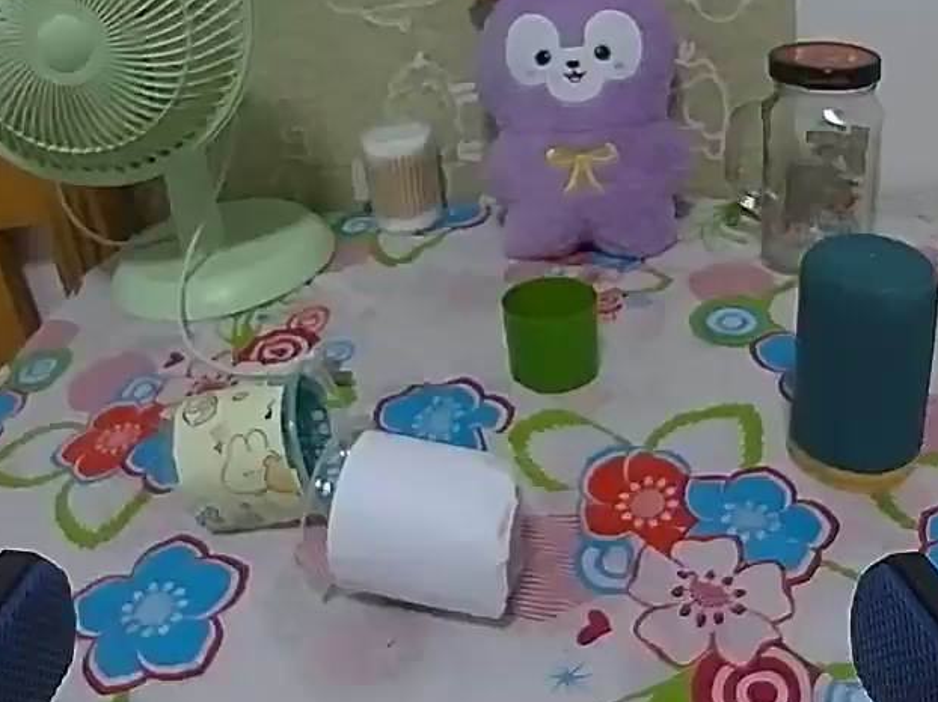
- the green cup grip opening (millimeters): 48
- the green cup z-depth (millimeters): 514
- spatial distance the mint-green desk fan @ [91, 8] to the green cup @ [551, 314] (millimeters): 315
